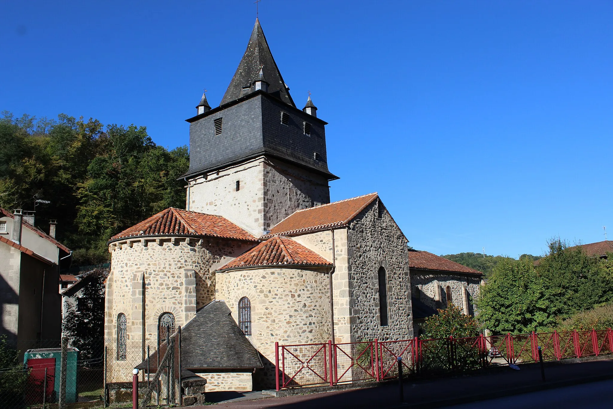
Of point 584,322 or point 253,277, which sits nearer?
point 253,277

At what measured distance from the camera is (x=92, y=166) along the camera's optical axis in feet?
137

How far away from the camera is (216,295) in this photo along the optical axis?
1714 cm

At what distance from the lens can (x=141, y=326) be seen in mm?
15719

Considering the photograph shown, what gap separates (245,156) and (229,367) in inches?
382

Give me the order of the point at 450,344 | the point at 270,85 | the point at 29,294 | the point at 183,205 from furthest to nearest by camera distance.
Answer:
the point at 183,205
the point at 270,85
the point at 29,294
the point at 450,344

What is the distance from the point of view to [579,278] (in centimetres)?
2712

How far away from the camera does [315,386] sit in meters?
12.8

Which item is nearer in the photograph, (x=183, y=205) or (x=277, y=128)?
(x=277, y=128)

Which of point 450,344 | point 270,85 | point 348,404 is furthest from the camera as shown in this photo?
point 270,85

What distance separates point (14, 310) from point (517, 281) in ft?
73.4

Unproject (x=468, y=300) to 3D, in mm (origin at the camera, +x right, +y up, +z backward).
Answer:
(10315, -6103, -28609)

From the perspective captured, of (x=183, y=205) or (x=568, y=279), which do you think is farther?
(x=183, y=205)

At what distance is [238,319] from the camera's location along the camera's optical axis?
1590cm

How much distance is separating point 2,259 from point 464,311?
24540 mm

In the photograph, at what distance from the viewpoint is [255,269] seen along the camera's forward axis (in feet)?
51.8

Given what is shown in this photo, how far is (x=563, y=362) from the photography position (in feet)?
54.5

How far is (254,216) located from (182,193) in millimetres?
25650

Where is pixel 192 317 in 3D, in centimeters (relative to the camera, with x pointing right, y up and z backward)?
(-404, -400, -1595)

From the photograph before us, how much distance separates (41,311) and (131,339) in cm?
727

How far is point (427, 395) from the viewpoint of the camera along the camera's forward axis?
1100 centimetres

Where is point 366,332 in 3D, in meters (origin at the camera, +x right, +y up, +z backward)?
(2.18, -4.64, -16.38)

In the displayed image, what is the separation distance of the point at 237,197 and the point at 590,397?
48.4ft
